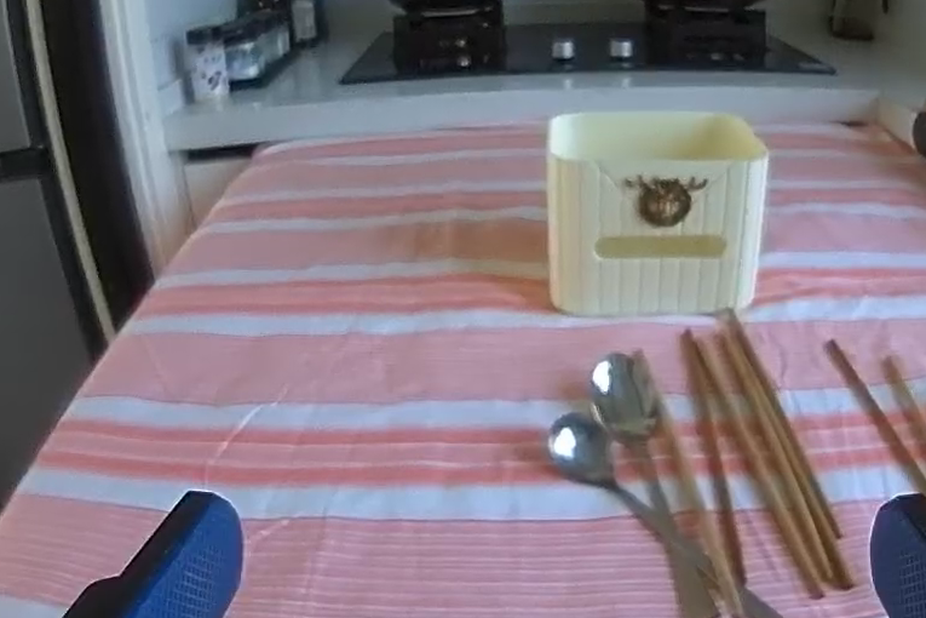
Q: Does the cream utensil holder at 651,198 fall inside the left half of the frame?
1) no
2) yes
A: 1
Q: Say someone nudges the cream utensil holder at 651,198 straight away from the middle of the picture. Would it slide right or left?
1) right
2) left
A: 1
